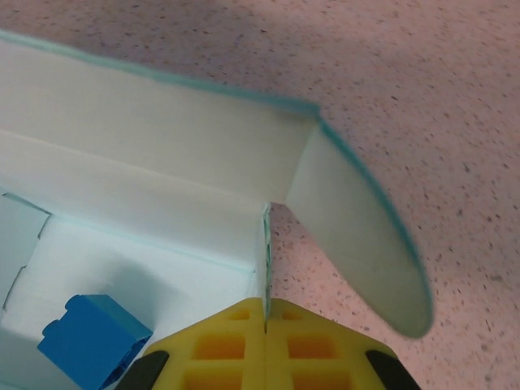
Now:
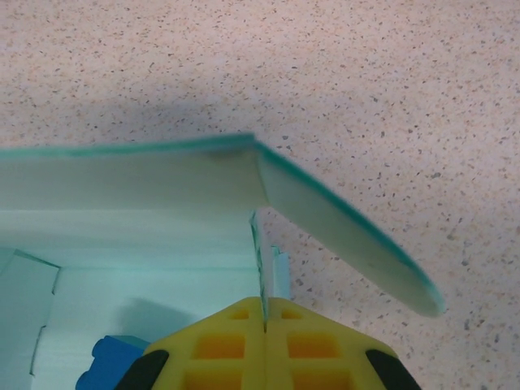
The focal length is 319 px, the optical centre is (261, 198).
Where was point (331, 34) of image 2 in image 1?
[448, 69]
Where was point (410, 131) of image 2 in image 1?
[489, 219]
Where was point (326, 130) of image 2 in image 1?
[402, 186]
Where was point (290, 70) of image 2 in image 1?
[388, 99]
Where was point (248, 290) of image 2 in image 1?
hidden
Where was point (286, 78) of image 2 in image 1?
[381, 108]
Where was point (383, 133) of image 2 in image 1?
[460, 212]
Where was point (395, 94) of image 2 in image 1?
[490, 170]
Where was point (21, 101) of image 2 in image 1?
[89, 34]
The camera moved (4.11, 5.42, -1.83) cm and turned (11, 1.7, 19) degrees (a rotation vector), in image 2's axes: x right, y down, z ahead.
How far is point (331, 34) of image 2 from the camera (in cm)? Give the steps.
Match in image 1: (448, 69)
Lens distortion: small
Without the rotation = (448, 69) rotated by (-11, -1.7, -19) degrees = (385, 90)
Disparity in y = 90 - 34 = 56 px
Pixels from centre = 90 - 198 = -108 px
Depth = (focal length * move down - pixels from centre * move ahead) / disparity = (319 * 5.42 - (-108) * (-1.83)) / 56 = (1728.98 - 197.64) / 56 = 1531.34 / 56 = 27.3 cm
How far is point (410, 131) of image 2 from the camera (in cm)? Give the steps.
Match in image 1: (489, 219)
Lens distortion: small
Without the rotation = (489, 219) rotated by (-11, -1.7, -19) degrees = (481, 206)
Disparity in y = 206 - 131 = 75 px
Pixels from centre = 206 - 198 = 8 px
Depth = (focal length * move down - pixels from centre * move ahead) / disparity = (319 * 5.42 - 8 * (-1.83)) / 75 = (1728.98 - (-14.64)) / 75 = 1743.62 / 75 = 23.2 cm
